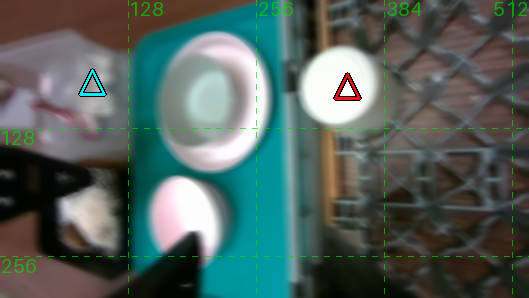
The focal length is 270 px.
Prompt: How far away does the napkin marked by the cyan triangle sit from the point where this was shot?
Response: 17.8 in or so.

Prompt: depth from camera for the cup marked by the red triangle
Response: That's 7.5 in.

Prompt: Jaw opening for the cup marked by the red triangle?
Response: It's about 2.2 in across.

